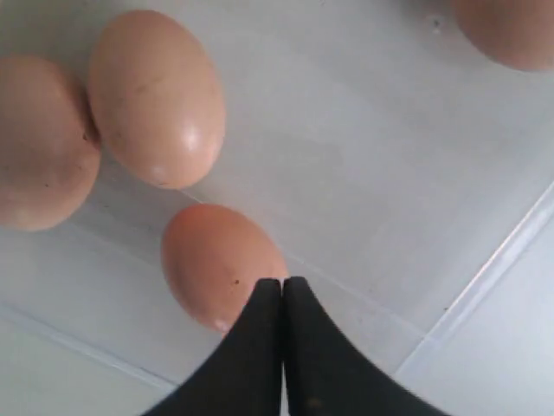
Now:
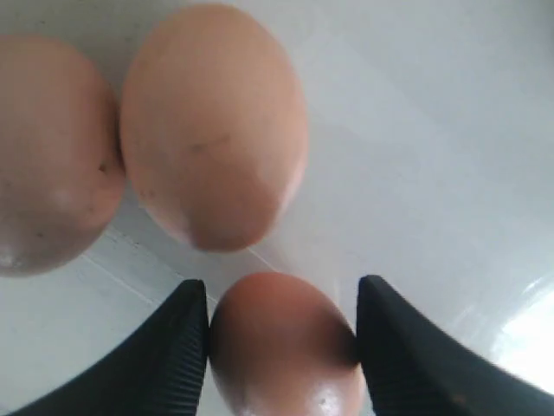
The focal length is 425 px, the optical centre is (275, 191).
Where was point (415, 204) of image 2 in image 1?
[317, 173]
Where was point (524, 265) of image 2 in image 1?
[411, 207]
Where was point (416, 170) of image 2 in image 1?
[310, 147]
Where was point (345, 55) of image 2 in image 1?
[238, 73]
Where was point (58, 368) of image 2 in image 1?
[67, 353]
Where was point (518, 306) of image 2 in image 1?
[417, 240]
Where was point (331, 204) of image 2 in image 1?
[254, 184]
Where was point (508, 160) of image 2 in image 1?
[375, 129]
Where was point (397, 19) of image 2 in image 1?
[269, 43]
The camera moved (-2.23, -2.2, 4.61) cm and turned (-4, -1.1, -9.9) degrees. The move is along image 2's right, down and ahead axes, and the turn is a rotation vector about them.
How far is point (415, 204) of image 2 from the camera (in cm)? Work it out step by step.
In image 1: (317, 173)
Lens distortion: small
Corrected for the turn = (317, 173) rotated by (4, 1.1, 9.9) degrees = (330, 151)
Shift in x = 330 - 415 = -85 px
Pixels from centre = 330 - 275 = 55 px
Depth = (focal length · move right - pixels from centre · move ahead) / shift = (425 · (-2.23) - 55 · 4.61) / (-85) = (-947.75 - 253.55) / (-85) = -1201.3 / (-85) = 14.1 cm
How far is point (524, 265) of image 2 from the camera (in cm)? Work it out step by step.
In image 1: (411, 207)
Lens distortion: small
Corrected for the turn = (411, 207) rotated by (4, 1.1, 9.9) degrees = (417, 201)
Shift in x = 417 - 524 = -107 px
Pixels from centre = 417 - 275 = 142 px
Depth = (focal length · move right - pixels from centre · move ahead) / shift = (425 · (-2.23) - 142 · 4.61) / (-107) = (-947.75 - 654.62) / (-107) = -1602.37 / (-107) = 15.0 cm
